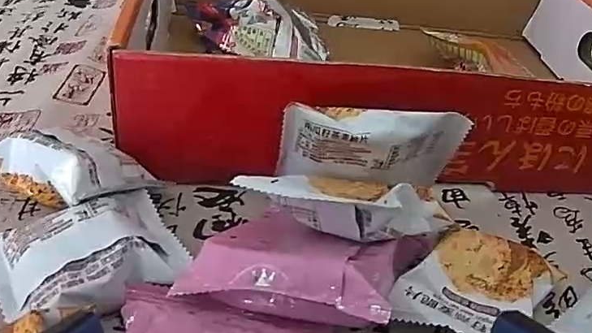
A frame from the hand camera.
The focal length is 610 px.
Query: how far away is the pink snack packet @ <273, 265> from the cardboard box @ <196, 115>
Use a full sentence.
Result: The estimated distance from the pink snack packet @ <273, 265> to the cardboard box @ <196, 115> is 0.095 metres.
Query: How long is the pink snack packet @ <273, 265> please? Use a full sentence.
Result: Tip to tip, the pink snack packet @ <273, 265> measures about 0.070 metres.
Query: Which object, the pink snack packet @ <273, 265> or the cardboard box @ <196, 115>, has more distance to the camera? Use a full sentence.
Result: Between the cardboard box @ <196, 115> and the pink snack packet @ <273, 265>, the one that lies farther from the camera is the cardboard box.
